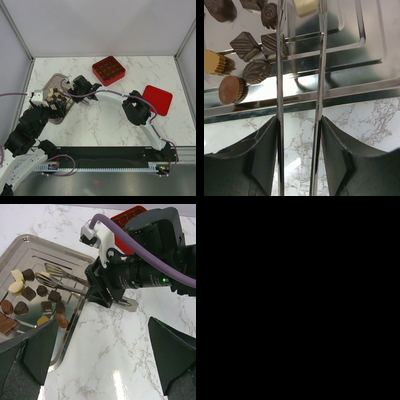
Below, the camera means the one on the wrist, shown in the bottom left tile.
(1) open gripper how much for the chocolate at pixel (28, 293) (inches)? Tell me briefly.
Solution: Maybe 1.3 in.
